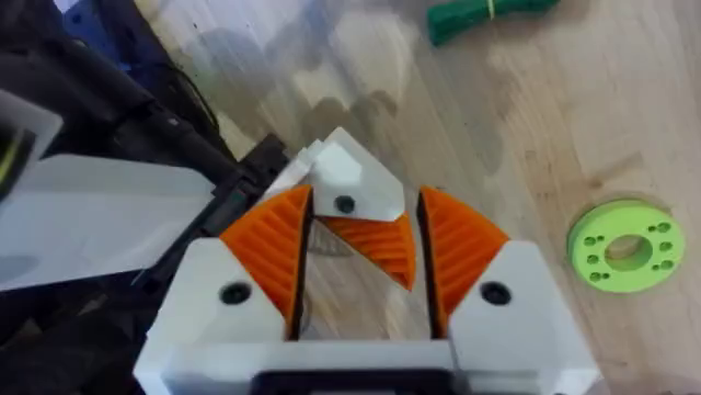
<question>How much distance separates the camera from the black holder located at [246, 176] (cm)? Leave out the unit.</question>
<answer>19.7</answer>
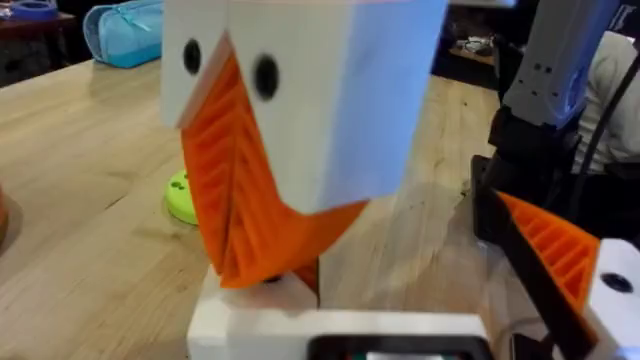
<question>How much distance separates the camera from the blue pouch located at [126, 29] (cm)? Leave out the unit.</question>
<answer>66.5</answer>
